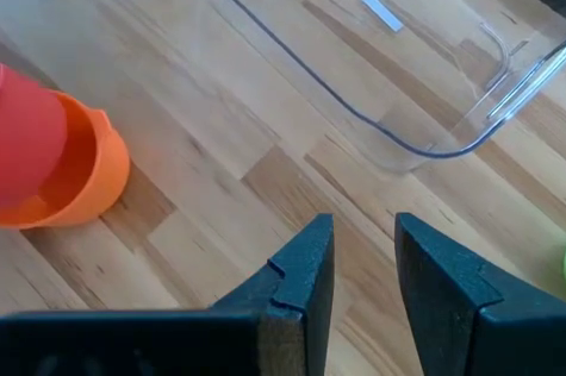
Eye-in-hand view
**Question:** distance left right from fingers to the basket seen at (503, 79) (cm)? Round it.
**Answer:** right 12cm

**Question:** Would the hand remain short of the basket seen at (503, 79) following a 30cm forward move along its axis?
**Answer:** no

